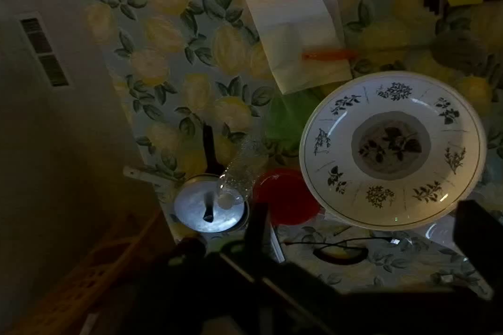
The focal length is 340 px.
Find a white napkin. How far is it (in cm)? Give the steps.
Position in the image: (297, 27)
Opposite edges: (264, 47), (342, 29)
Apparent size = sqrt((342 - 264)^2 + (47 - 29)^2) = 80 px
Real size ≈ 14.2 cm
Depth = focal length * real size / apparent size = 340 * 14.2 / 80 = 60.4 cm
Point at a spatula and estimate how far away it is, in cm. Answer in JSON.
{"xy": [328, 54], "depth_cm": 60.4}
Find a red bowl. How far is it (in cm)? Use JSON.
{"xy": [286, 196], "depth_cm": 76.6}
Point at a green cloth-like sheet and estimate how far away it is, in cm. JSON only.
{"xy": [290, 115], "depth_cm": 69.3}
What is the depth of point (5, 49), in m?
1.453
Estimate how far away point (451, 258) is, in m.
0.826
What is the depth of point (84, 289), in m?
1.421
